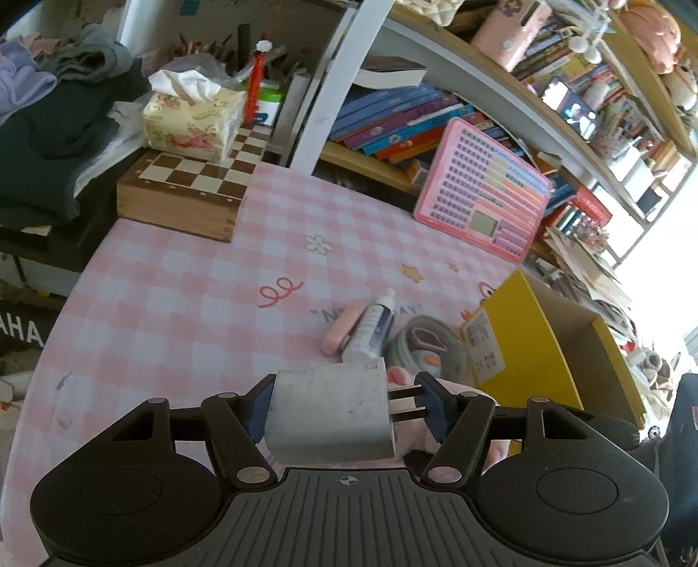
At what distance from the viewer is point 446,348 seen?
0.314m

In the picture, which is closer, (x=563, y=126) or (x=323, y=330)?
(x=323, y=330)

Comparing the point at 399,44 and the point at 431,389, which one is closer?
the point at 431,389

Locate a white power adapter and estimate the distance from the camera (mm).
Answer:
[330,417], 113 mm

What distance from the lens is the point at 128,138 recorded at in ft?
0.995

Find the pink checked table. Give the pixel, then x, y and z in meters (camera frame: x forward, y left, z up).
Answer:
[196,279], at (0.292, 0.149, 0.020)

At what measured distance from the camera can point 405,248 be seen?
49.3 centimetres

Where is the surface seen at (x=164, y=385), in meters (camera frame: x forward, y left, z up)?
(0.214, 0.142, -0.065)

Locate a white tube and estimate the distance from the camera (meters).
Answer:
(371, 327), 0.305 meters

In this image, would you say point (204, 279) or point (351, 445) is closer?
point (351, 445)

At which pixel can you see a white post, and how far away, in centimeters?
(332,87), 41.6 centimeters

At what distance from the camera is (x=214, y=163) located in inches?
13.65

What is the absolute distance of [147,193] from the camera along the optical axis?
0.279m

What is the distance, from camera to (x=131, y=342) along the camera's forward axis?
8.70 inches

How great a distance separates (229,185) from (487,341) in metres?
0.348

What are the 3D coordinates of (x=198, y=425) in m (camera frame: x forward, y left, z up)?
(0.085, 0.045, -0.037)

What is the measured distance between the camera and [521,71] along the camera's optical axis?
458 mm

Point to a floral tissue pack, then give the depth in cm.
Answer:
(192, 120), 29.0 cm

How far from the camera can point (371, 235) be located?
0.477m

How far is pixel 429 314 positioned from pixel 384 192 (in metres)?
0.307

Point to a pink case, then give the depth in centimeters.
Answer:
(343, 327), 30.2 centimeters

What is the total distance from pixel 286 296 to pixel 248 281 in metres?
0.042

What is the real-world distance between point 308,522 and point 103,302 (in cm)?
28.0
